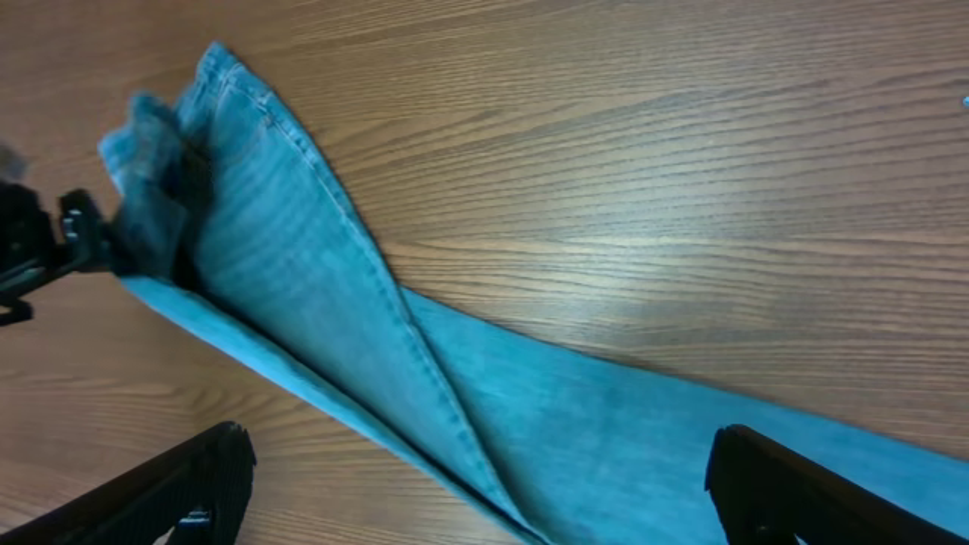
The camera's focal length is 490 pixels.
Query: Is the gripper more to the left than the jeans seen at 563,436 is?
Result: Yep
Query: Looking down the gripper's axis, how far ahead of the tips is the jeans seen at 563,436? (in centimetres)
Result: 25.7 cm
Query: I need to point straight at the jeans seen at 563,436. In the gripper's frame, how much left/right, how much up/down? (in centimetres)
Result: 7.1 cm to the right; 23.7 cm down
